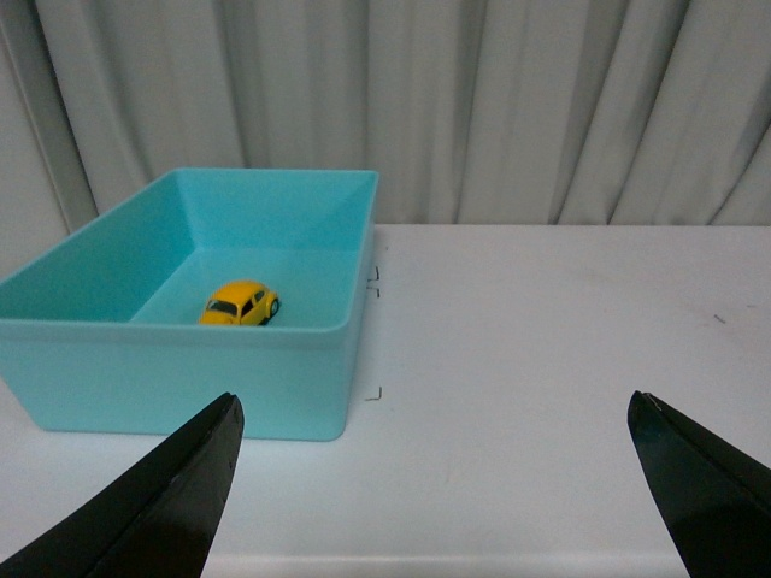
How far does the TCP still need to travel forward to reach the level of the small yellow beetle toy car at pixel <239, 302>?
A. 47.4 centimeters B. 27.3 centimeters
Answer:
B
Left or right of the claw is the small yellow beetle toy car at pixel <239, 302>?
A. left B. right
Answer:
A
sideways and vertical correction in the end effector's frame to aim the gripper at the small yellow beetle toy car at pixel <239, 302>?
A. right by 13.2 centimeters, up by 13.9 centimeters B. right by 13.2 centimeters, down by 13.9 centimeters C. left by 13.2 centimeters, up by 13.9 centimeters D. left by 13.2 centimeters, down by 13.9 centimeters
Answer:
D
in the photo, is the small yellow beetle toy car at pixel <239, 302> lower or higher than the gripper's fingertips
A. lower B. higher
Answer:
B
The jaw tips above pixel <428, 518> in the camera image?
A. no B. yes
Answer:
B
